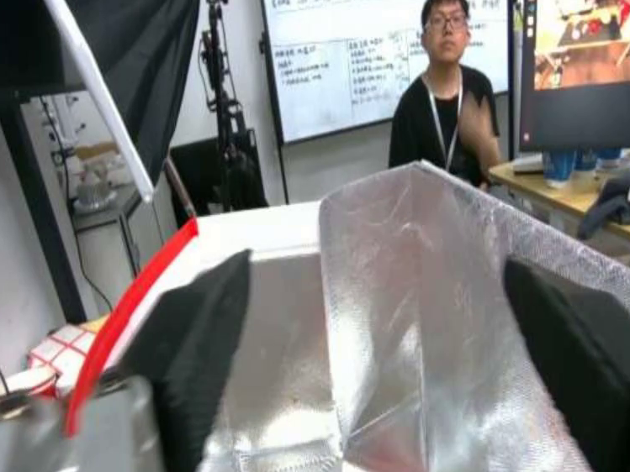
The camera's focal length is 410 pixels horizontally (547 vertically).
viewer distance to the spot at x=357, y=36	230 cm
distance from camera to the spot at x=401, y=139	176 cm
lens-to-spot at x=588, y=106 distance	93 cm
